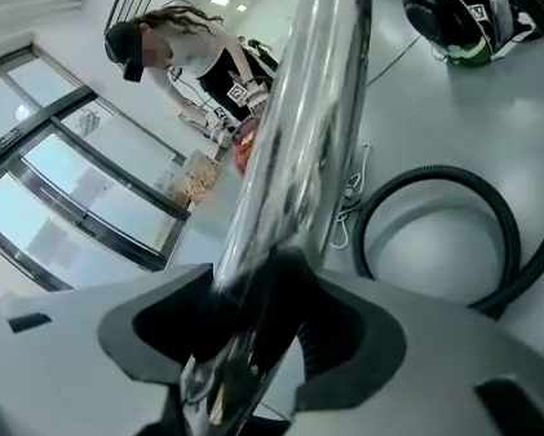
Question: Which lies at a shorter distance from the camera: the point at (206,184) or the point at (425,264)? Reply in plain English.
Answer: Of the point at (206,184) and the point at (425,264), the camera is closer to the point at (425,264).

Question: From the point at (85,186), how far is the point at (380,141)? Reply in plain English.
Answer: In the real scene, the point at (85,186) and the point at (380,141) are separated by 2997 mm, point to point.

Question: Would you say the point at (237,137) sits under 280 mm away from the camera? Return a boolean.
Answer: False

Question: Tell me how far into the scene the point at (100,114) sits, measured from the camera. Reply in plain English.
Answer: Seen from the camera, the point at (100,114) lies at a depth of 2170 mm.

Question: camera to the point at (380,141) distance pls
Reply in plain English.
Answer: The z-distance from the camera to the point at (380,141) is 735 mm.

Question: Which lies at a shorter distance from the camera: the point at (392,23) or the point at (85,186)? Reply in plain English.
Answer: Comparing how far the point at (392,23) and the point at (85,186) are from the camera, the nearer is the point at (392,23).

